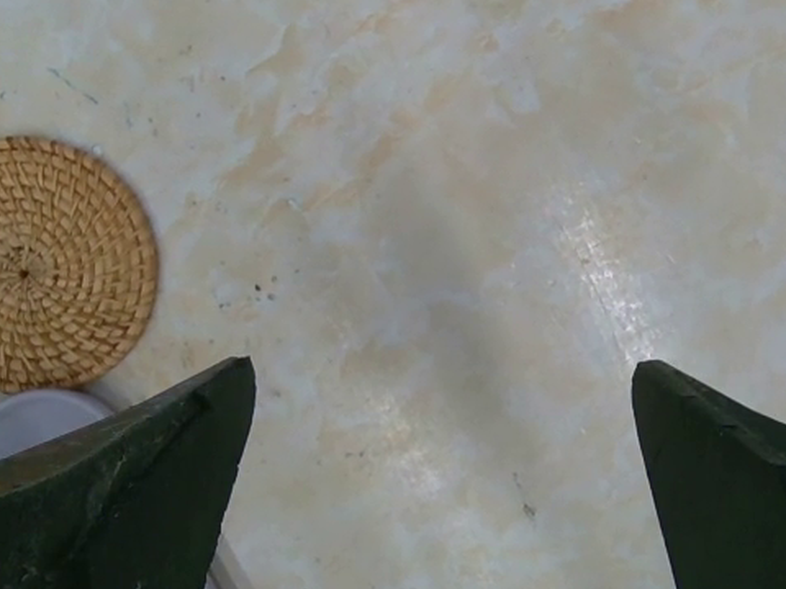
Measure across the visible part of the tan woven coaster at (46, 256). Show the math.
Physical span ≈ 10.1 cm
Edge pixels: (46, 141), (46, 386)
Span in pixels = 386 - 141 = 245 px
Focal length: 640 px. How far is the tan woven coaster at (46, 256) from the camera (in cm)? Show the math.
Distance = focal length · physical span / span in pixels = 640 · 10.1 / 245 = 26.4 cm
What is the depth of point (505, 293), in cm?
26.7
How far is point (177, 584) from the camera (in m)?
0.110
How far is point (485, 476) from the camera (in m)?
0.270
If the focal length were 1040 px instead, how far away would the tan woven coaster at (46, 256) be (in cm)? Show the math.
Distance = focal length · physical span / span in pixels = 1040 · 10.1 / 245 = 42.9 cm
